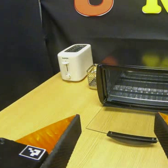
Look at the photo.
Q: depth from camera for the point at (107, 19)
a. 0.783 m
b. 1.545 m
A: a
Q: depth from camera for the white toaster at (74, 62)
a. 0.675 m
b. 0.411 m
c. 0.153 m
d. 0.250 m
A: a
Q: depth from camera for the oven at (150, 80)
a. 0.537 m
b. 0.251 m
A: a
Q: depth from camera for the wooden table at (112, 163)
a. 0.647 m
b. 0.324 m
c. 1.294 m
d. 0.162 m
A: b
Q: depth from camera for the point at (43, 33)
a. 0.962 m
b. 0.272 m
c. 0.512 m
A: a
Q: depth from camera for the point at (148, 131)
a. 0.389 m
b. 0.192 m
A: a
